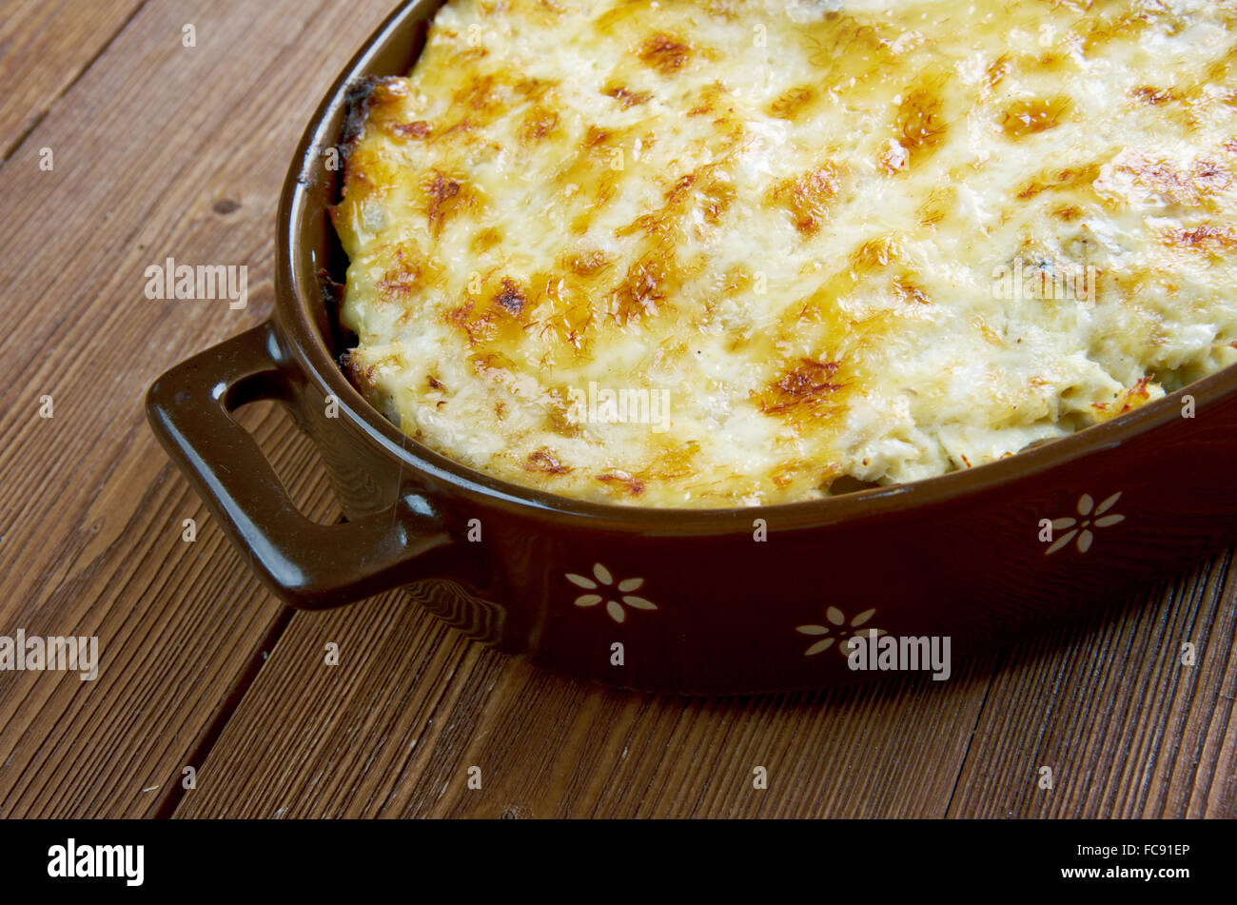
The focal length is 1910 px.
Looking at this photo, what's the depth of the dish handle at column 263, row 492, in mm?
431 mm.
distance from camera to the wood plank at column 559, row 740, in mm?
464 mm.
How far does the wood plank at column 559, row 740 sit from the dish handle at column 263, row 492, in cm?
9.6 cm.
